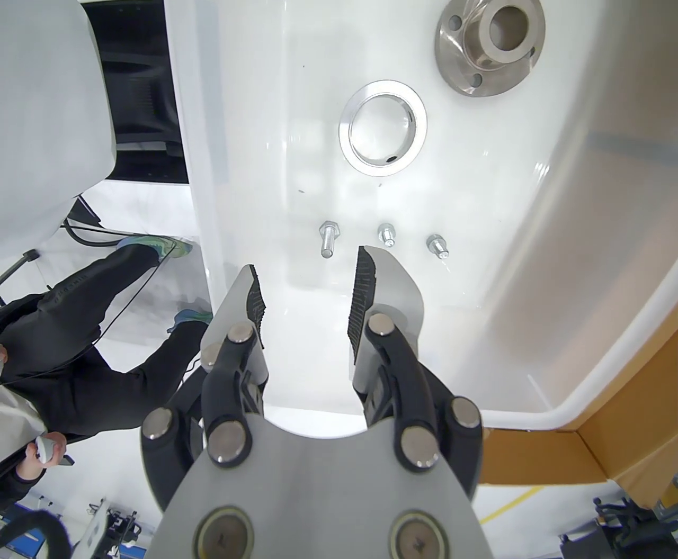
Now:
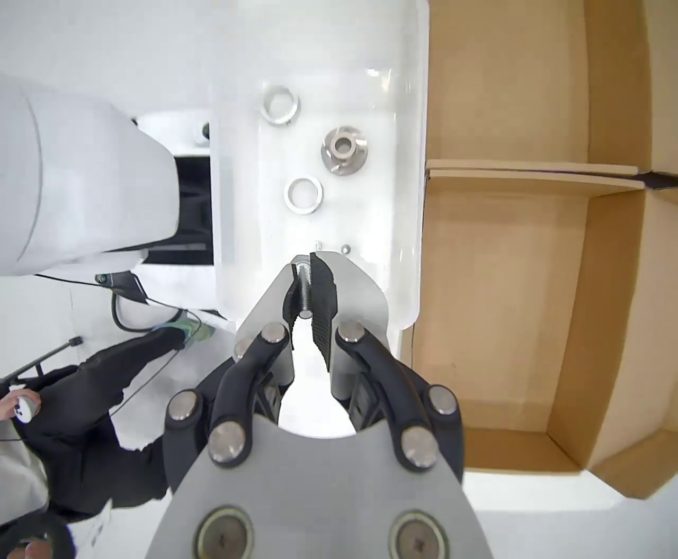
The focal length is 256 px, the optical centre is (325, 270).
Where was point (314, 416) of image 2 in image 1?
[344, 412]
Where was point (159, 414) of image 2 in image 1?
[145, 324]
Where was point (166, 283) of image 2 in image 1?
[122, 203]
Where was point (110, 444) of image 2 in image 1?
[100, 368]
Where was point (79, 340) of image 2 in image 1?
[35, 253]
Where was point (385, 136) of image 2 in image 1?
[578, 24]
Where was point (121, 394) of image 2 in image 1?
[96, 328]
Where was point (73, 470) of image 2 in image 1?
[64, 401]
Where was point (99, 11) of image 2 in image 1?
out of view
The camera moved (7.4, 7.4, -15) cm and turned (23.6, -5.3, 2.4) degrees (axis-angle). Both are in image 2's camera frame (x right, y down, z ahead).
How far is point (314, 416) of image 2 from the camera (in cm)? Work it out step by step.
Same point in image 1: (344, 412)
Lens distortion: small
Corrected for the turn = (344, 412) rotated by (-23.6, 5.3, -2.4) degrees = (394, 608)
Parallax in y = 608 - 416 = 192 px
Pixels from centre = 608 - 270 = 338 px
Depth = (focal length · move down - pixels from centre · move ahead) / parallax = (256 · 7.4 - 338 · (-15)) / 192 = (1894.4 - (-5070)) / 192 = 6964.4 / 192 = 36.3 cm
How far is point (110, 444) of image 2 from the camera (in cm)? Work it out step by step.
Same point in image 1: (100, 368)
Lens distortion: too large to triangulate
Depth by eye ≈ 81.2 cm
